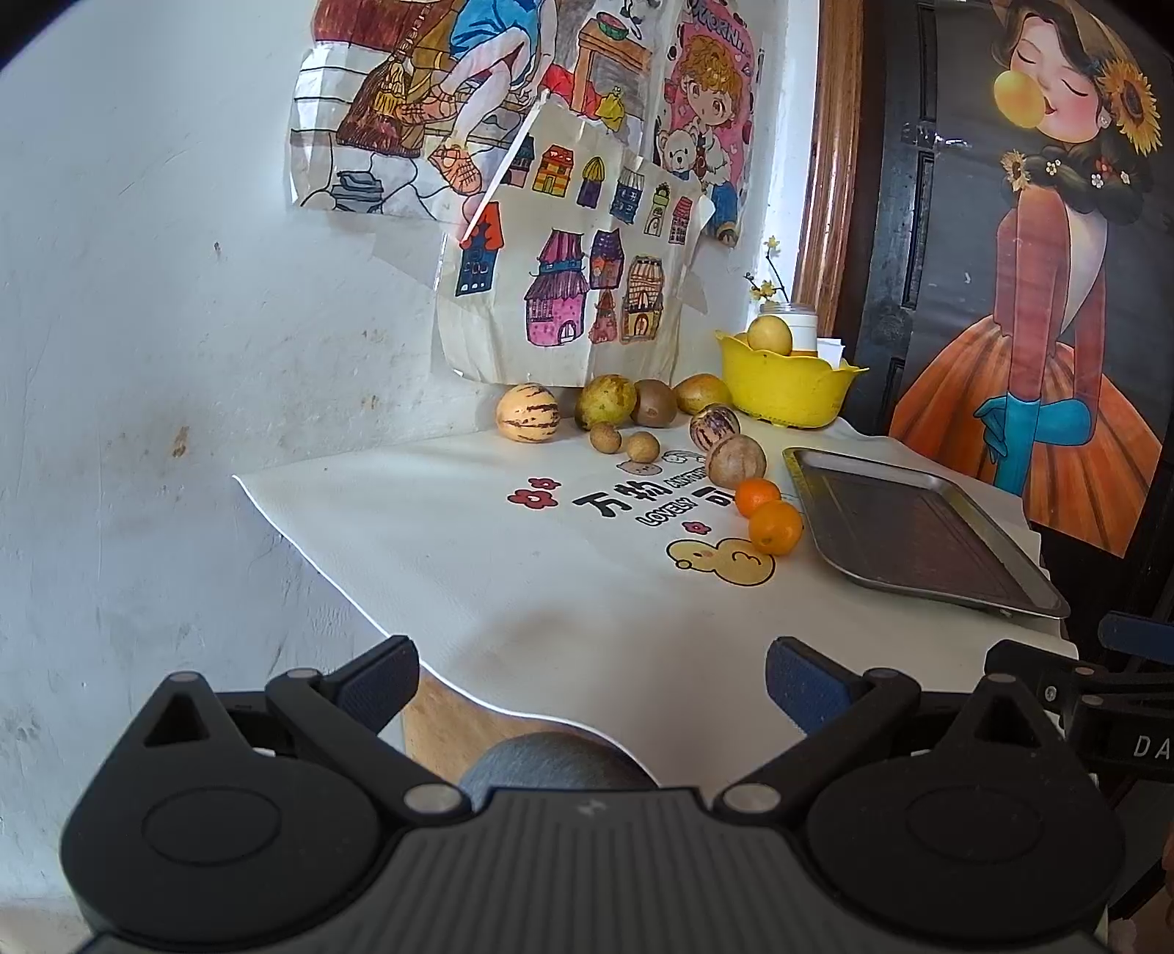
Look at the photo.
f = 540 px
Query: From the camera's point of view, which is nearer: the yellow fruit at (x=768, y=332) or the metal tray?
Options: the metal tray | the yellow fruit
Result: the metal tray
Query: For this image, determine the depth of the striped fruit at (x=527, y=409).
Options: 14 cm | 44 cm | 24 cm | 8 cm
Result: 44 cm
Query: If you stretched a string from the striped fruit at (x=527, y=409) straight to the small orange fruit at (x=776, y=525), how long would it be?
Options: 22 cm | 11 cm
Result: 22 cm
